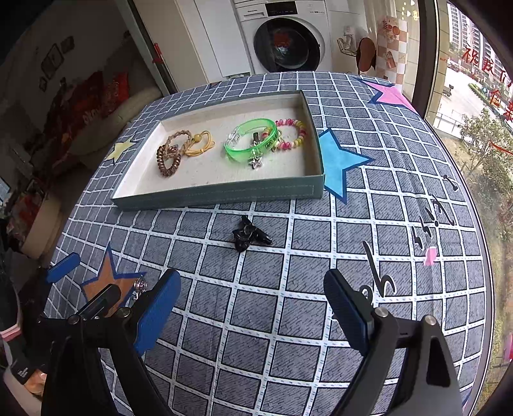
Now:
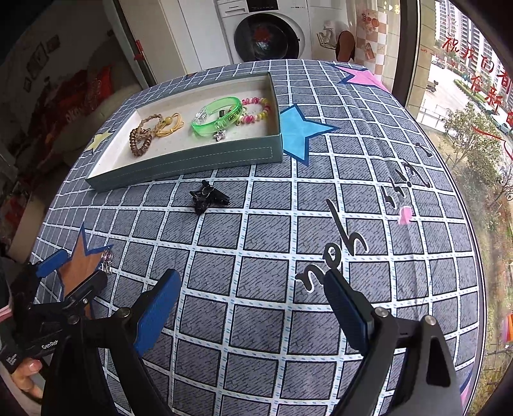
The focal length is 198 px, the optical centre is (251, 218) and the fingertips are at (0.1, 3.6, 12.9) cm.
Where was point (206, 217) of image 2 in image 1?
[247, 255]
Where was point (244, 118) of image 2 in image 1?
[280, 144]
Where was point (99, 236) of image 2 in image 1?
[129, 260]
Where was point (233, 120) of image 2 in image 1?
[270, 147]
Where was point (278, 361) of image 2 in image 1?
[311, 387]
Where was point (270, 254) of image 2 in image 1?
[310, 295]
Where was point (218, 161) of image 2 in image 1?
[258, 194]
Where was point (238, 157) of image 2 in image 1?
[279, 193]
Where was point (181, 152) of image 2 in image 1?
[219, 184]
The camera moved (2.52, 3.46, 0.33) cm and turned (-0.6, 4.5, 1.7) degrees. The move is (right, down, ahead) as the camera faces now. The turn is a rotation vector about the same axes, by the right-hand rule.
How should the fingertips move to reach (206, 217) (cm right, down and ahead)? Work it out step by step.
Match in image 1: (247, 255)
Lens distortion: small
With the camera's turn undone = (247, 255) rotated by (0.6, -4.5, -1.7) degrees = (232, 253)
Shift in y = 253 − 217 = 36 px
Pixels from centre = 253 − 218 = 35 px
Depth = (focal length × move down − pixels from centre × move ahead) ÷ shift = (198 × 3.46 − 35 × 0.33) ÷ 36 = (685.08 − 11.55) ÷ 36 = 673.53 ÷ 36 = 18.7 cm
Right of the camera = (x − centre x) × depth ÷ focal length = (206 − 251) × 18.7 ÷ 198 = -4.2 cm
Down from the camera = (y − centre y) × depth ÷ focal length = (217 − 218) × 18.7 ÷ 198 = -0.1 cm
Offset = (right, down, depth) − fingertips = (-4.2, -0.1, 18.7) − (0.1, 3.6, 12.9) = (-4.3, -3.7, 5.8) cm
Between the fingers? no
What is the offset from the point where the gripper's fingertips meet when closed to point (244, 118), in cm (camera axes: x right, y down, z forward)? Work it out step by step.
Match in image 1: (280, 144)
Lens distortion: too large to triangulate
Estimated depth ≈ 23.7 cm
Right of the camera ≈ -0.9 cm
Down from the camera ≈ -13.2 cm
Offset = (right, down, depth) − fingertips = (-0.9, -13.2, 23.7) − (0.1, 3.6, 12.9) = (-1.0, -16.8, 10.8) cm
Between the fingers? no
